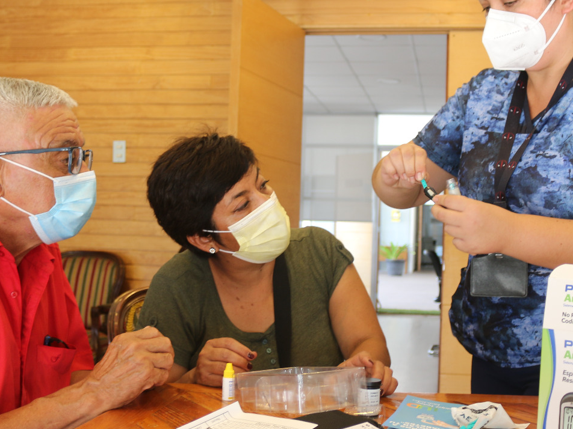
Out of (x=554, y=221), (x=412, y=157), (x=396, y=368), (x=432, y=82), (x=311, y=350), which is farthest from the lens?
(x=432, y=82)

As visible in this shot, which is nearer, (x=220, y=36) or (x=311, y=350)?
(x=311, y=350)

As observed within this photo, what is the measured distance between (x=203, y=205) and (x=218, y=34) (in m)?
3.01

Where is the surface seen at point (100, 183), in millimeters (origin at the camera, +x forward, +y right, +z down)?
(4673, -1297, -217)

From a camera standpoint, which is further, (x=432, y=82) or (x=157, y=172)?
(x=432, y=82)

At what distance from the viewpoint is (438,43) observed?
235 inches

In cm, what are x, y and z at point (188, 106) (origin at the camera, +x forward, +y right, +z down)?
(454, -67, -75)

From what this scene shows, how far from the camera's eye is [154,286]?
1.75m

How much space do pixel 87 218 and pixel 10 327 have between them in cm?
32

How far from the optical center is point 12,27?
4.85m

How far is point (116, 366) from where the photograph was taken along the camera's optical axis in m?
1.22

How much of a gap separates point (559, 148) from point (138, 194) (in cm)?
367

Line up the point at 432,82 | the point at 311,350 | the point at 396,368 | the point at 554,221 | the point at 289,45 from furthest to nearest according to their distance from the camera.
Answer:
the point at 432,82 > the point at 396,368 > the point at 289,45 > the point at 311,350 > the point at 554,221

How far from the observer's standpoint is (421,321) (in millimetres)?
8403

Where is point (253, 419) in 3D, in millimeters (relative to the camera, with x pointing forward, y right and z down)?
(1077, -55, 340)

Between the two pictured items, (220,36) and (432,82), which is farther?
(432,82)

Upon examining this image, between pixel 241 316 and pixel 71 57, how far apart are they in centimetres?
359

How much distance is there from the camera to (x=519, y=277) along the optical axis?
1288 millimetres

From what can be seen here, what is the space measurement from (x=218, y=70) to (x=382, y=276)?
7961mm

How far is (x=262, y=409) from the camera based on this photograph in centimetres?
118

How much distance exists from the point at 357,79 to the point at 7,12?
153 inches

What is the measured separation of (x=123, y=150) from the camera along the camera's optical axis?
182 inches

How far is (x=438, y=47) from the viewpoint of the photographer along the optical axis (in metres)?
6.09
